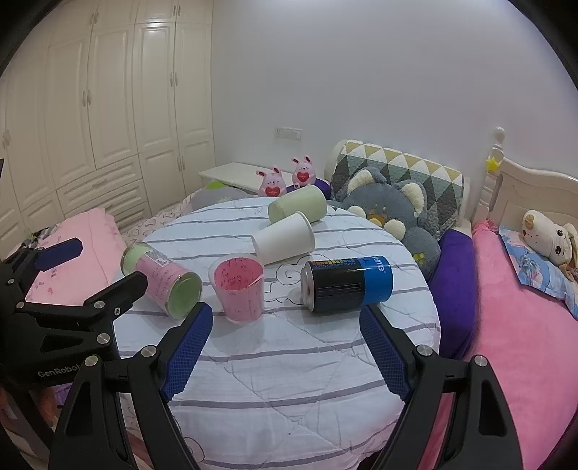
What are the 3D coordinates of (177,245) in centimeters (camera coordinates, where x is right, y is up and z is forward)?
(-21.1, 0.4, 40.2)

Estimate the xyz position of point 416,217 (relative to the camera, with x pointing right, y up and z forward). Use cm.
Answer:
(54.5, 12.3, 80.3)

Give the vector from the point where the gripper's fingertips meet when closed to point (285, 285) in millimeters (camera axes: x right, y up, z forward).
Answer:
(-1, -18, 195)

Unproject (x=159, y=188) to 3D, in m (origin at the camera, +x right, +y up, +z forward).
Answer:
(-1.135, 0.532, 1.747)

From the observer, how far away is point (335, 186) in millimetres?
1100

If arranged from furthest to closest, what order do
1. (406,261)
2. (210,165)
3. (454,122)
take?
(210,165), (454,122), (406,261)

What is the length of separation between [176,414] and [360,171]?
105.9cm

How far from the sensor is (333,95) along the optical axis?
1.078m

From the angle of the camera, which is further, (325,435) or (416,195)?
(416,195)

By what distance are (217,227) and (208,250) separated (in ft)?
0.280

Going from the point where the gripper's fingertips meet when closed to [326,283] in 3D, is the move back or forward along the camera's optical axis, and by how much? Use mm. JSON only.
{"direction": "forward", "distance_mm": 123}

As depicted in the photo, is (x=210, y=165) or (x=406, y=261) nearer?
(x=406, y=261)

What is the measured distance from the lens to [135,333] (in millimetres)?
233

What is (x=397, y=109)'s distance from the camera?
89.1 cm

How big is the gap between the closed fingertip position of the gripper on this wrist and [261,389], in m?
0.127

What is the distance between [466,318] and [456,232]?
0.471 metres

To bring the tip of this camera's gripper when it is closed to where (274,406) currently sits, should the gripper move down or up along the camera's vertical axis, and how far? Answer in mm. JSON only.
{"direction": "down", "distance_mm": 118}

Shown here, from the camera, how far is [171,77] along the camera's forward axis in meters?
1.318

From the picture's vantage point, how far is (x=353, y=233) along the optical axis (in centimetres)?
44.1

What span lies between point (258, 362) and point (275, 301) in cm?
9.5

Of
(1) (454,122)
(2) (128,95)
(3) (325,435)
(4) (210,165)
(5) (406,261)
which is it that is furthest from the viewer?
(4) (210,165)

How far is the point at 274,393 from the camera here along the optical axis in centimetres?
18.8

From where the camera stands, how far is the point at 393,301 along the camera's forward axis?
290 mm

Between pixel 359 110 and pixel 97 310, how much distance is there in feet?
4.423

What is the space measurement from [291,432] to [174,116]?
85.12 inches

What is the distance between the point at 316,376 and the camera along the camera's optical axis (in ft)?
0.671

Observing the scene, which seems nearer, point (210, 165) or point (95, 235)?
point (95, 235)
